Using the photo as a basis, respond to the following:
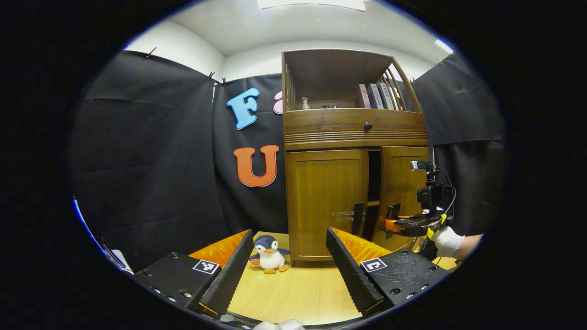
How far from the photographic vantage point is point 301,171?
455mm

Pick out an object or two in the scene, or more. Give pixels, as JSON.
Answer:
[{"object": "bench", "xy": [293, 294]}]

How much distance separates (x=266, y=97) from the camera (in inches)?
35.12

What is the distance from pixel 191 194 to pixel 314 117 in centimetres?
77.4

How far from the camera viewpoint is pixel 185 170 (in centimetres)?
66.1

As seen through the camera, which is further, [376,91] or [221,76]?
[221,76]

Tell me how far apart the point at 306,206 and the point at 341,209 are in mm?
119

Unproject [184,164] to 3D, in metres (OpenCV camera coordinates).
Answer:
(-0.594, -0.014, 0.652)

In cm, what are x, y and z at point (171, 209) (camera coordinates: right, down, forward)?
(-62.0, 25.1, 53.8)

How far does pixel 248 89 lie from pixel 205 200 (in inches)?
35.38

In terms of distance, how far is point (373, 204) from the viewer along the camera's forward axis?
434mm

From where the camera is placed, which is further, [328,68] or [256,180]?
[256,180]

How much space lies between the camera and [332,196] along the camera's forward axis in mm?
450

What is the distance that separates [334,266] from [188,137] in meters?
1.08

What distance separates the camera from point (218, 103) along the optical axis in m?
0.88

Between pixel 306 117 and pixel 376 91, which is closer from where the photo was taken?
pixel 306 117

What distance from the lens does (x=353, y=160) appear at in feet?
1.41

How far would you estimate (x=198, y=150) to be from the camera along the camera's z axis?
0.76 m
